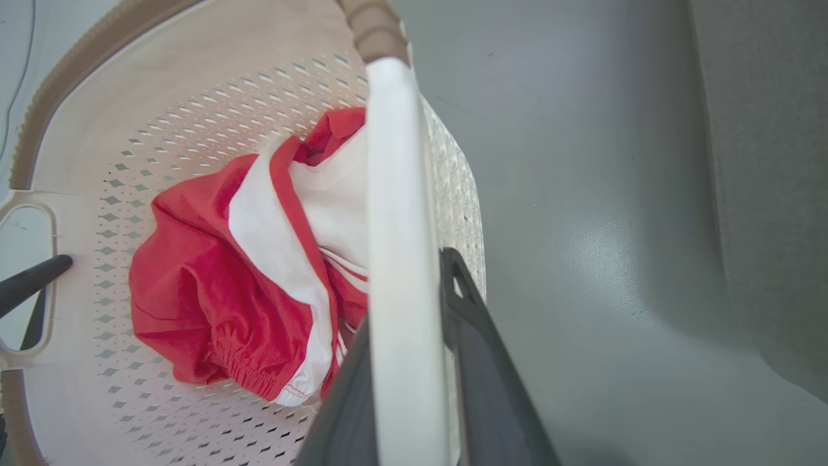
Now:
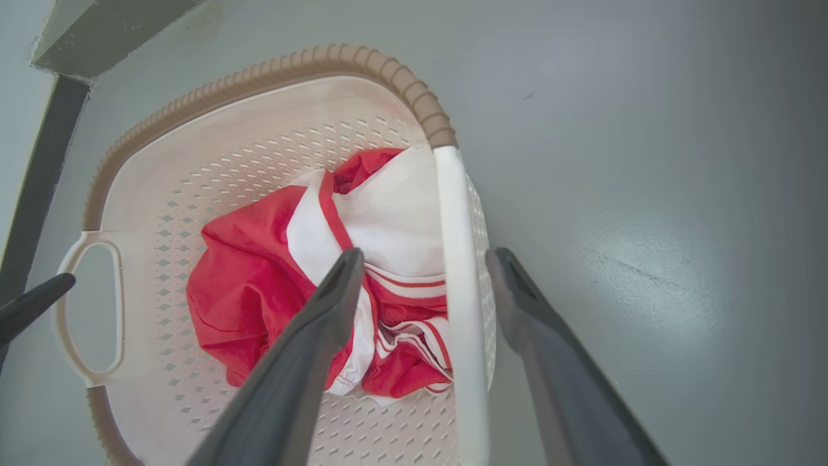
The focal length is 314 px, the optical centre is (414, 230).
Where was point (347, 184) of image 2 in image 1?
[318, 154]
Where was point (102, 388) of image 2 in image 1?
[19, 373]
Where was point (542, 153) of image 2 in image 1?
[557, 140]
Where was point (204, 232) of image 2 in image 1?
[155, 201]
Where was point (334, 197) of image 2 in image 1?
[293, 166]
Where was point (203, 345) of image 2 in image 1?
[138, 334]
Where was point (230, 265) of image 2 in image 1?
[175, 242]
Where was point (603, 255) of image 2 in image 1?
[619, 270]
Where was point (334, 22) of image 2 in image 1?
out of view
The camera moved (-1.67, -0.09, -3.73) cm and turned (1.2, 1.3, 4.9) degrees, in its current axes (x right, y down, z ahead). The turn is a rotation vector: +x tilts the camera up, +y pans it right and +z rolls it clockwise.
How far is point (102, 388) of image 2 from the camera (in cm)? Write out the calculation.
In image 1: (19, 373)
Lens distortion: too large to triangulate
Estimated depth ≈ 18.4 cm
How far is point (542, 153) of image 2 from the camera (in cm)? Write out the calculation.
In image 1: (557, 140)
Lens distortion: small
Without the rotation = (557, 140) rotated by (-1.2, -1.3, -4.9) degrees = (540, 137)
Shift in y = 137 - 153 = -16 px
Pixels from centre = 137 - 230 = -93 px
Depth = (focal length * move down - pixels from centre * move ahead) / shift = (314 * (-0.09) - (-93) * (-3.73)) / (-16) = (-28.26 - 346.89) / (-16) = -375.15 / (-16) = 23.4 cm
